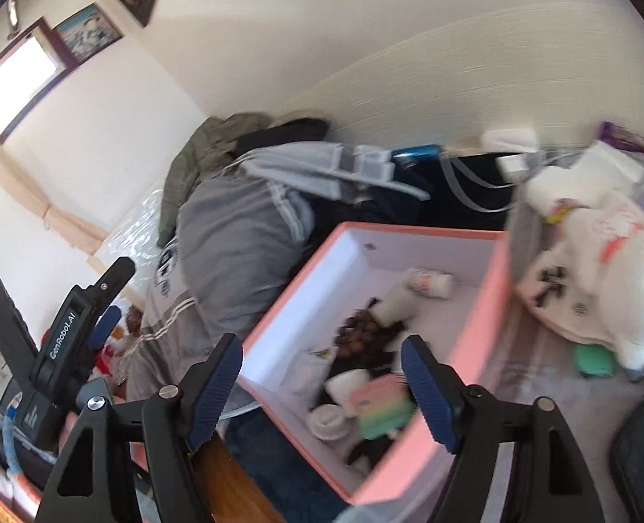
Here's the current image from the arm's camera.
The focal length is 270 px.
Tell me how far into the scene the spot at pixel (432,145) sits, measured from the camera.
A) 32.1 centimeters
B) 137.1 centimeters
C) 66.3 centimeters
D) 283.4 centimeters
C) 66.3 centimeters
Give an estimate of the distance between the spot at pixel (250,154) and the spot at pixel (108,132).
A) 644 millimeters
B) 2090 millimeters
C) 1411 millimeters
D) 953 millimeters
D) 953 millimeters
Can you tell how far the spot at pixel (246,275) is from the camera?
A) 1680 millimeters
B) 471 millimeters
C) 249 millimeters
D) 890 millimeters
B) 471 millimeters
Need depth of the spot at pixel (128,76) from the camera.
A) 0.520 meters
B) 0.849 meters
B) 0.849 meters
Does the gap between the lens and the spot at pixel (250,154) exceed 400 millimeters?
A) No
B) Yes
B) Yes
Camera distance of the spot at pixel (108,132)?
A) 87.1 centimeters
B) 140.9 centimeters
A) 87.1 centimeters
